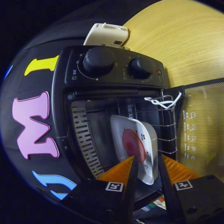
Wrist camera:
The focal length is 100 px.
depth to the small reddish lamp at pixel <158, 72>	15 cm
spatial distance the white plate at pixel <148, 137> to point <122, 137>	9 cm
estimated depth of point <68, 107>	10 cm
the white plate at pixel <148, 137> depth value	13 cm
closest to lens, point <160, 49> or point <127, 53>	point <127, 53>
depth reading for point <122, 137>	21 cm
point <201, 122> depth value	12 cm
